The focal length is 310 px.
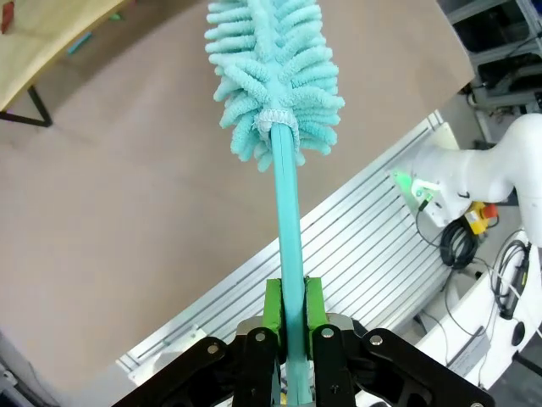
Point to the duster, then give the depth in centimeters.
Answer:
(275, 75), 13.6 centimeters

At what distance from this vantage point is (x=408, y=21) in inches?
20.61

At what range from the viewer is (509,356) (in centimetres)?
88.2

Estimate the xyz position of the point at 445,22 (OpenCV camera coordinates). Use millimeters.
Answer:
(399, -433, 546)

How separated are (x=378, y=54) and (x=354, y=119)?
0.482 ft

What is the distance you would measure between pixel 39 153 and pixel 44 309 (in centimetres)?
28.9

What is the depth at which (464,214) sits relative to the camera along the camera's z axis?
77.3 centimetres

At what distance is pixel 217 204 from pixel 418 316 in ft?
2.295

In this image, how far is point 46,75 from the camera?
388 mm

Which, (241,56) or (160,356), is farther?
(160,356)

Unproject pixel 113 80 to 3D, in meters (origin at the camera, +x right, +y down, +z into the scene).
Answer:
(-0.261, -0.206, 0.422)

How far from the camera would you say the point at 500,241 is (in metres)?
0.802

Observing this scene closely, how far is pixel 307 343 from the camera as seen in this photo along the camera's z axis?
0.397 ft

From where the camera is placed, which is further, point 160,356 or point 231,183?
point 160,356

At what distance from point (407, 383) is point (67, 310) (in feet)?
1.916

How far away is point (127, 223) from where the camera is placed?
1.524 feet

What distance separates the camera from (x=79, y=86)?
40.8 centimetres

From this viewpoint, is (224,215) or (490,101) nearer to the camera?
(224,215)
